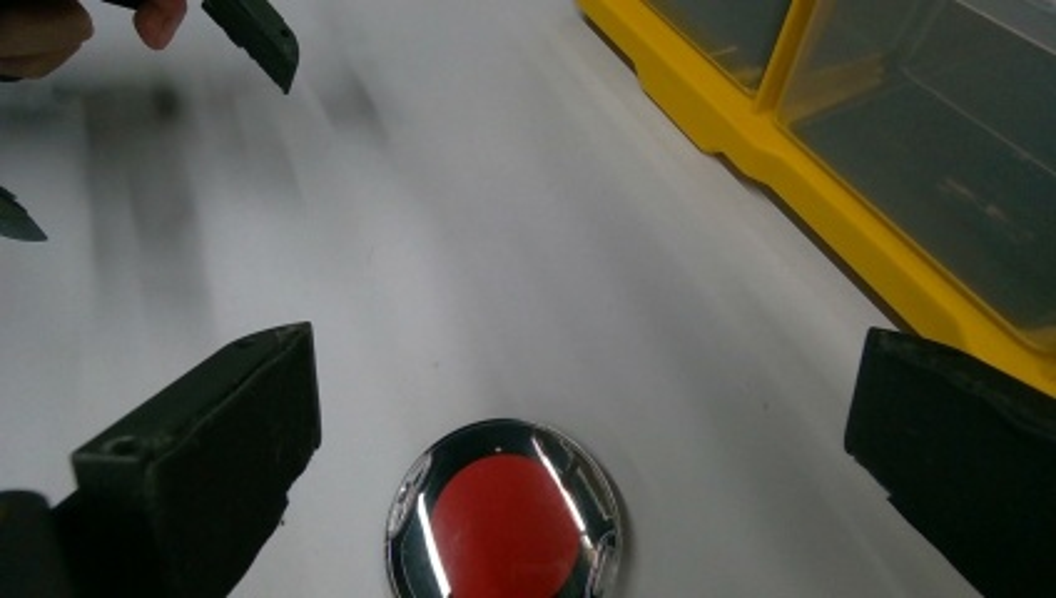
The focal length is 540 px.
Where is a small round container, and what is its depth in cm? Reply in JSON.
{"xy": [504, 529], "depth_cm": 14.4}
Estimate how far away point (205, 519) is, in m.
0.06
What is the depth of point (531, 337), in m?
0.18
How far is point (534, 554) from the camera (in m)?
0.14
